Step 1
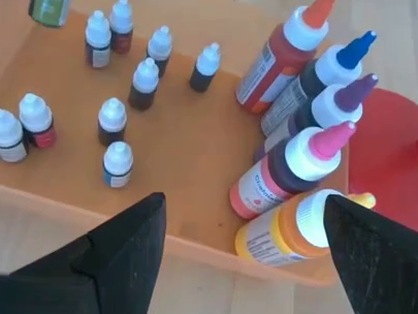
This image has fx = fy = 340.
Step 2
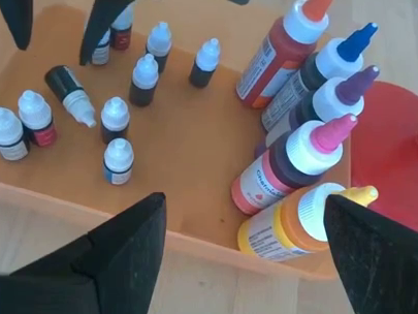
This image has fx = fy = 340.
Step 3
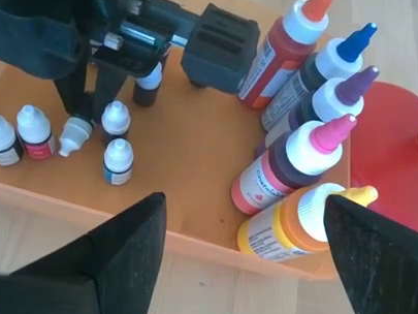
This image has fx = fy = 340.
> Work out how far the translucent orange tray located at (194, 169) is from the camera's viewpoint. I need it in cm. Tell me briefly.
Somewhere near 26 centimeters.
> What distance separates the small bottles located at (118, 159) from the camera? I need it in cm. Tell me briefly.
About 20 centimeters.
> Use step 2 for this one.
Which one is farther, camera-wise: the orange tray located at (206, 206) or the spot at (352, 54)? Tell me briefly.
Probably the orange tray located at (206, 206).
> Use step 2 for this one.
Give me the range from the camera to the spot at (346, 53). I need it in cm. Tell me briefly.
I'd estimate 21 centimeters.
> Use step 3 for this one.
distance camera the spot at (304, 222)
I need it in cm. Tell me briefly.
17 centimeters, roughly.
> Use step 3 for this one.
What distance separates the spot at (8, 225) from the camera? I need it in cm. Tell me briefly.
It's about 20 centimeters away.
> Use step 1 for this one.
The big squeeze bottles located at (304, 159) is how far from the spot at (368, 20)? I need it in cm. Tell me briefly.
They're about 33 centimeters apart.
